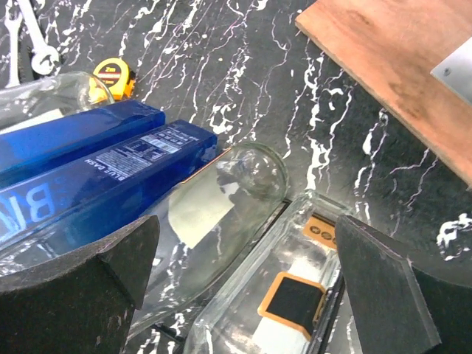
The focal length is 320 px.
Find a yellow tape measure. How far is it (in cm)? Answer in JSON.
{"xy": [113, 73], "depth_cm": 44.6}
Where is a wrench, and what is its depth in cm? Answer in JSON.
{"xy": [46, 58], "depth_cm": 50.2}
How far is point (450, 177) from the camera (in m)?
0.343
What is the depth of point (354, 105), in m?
0.385
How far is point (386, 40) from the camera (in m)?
0.385
